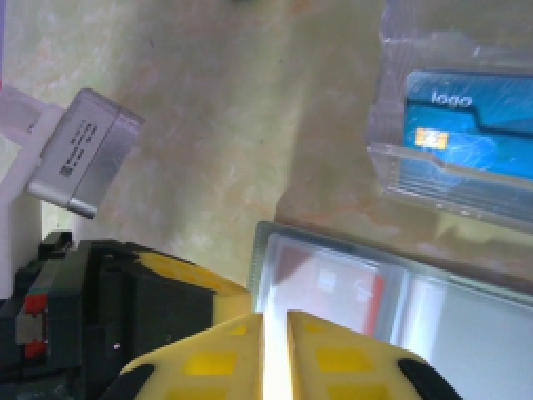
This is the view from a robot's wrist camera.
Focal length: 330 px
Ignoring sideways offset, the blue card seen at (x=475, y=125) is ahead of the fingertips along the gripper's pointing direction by 38 mm.
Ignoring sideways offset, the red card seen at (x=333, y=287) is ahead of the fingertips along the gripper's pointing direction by 58 mm.
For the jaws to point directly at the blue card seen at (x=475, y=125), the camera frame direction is up.
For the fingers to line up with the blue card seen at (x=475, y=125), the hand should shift 67 mm right.
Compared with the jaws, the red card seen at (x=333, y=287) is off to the right.
